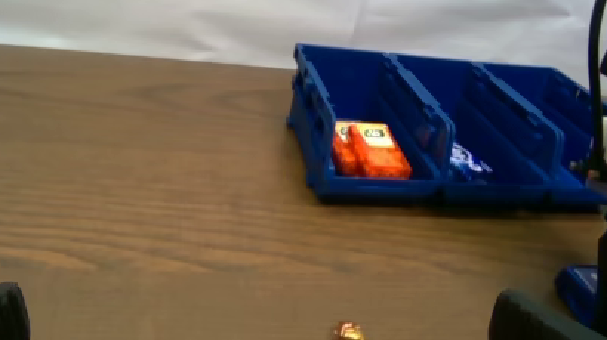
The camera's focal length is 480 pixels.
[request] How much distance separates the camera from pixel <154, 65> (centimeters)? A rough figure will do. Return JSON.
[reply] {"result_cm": 54}
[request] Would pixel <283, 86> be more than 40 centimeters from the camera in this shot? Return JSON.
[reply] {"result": true}
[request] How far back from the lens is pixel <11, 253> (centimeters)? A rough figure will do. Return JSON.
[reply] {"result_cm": 29}
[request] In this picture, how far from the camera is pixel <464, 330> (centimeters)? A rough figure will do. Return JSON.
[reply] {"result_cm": 33}
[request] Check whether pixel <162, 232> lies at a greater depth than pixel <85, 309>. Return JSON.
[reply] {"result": true}
